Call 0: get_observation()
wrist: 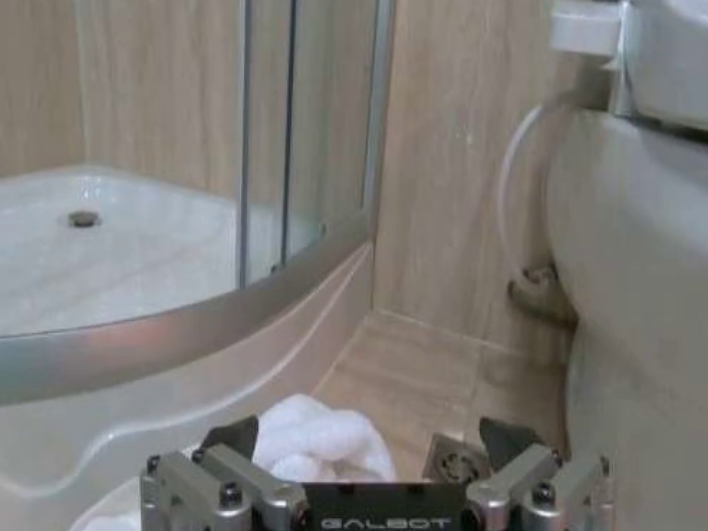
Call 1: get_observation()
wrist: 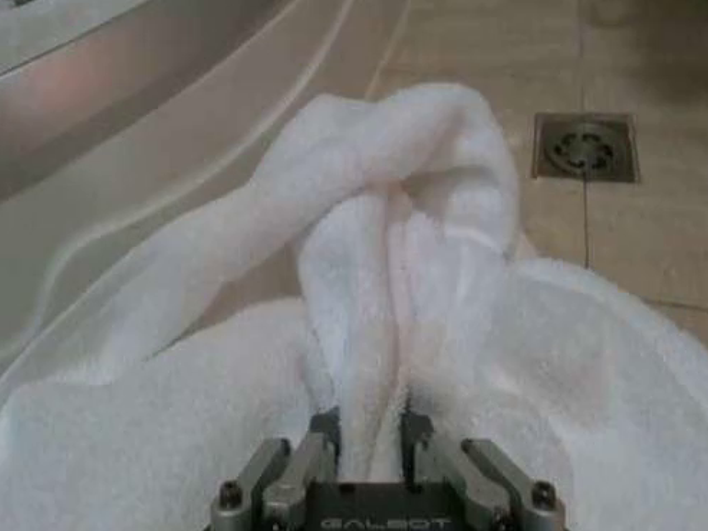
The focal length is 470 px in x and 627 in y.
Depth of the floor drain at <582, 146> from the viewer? Approximately 49.6 cm.
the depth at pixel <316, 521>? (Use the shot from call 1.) I'd estimate 12.6 cm.
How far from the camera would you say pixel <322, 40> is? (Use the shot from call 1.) Close to 51.2 cm.
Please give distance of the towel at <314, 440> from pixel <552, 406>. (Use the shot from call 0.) Estimated: 59.0 cm.
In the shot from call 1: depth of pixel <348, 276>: About 21.5 cm from the camera.
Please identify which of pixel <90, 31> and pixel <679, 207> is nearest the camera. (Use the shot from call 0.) The closer one is pixel <679, 207>.
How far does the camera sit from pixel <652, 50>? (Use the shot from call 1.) The depth is 57.9 cm.
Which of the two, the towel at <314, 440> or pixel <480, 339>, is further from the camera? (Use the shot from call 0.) Pixel <480, 339> is the more distant one.
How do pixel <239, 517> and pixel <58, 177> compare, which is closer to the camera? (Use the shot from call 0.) That would be pixel <239, 517>.
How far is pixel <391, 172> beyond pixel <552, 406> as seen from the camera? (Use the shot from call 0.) Around 15.4 cm, I think.
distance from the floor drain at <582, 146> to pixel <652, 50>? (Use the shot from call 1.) Estimated: 18.4 cm.
